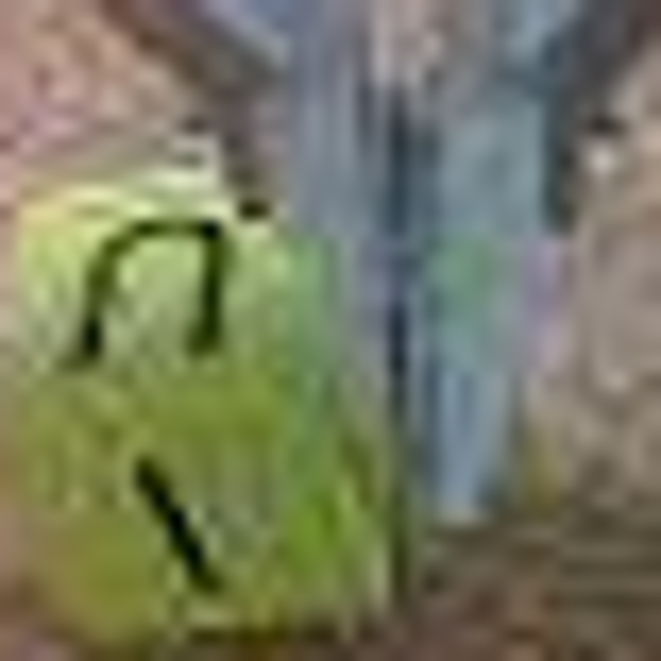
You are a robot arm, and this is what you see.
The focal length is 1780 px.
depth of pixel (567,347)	0.21 m
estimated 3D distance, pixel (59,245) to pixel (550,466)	0.06 m
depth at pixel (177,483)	0.17 m
